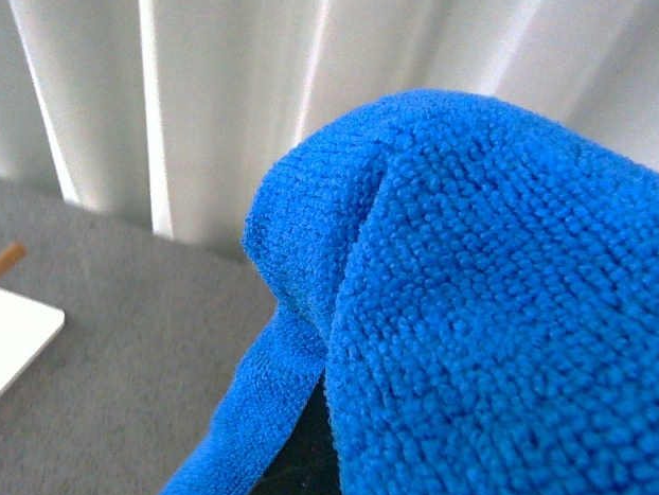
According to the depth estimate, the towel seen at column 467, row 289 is 6.0 cm from the camera.
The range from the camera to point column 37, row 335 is 46.6 cm.
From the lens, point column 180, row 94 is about 42.1 cm away.
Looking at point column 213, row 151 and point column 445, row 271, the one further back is point column 213, row 151.
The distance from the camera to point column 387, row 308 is 6.2 cm.
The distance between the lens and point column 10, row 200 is 60.7 cm.
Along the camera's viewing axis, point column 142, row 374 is 45.9 cm out.
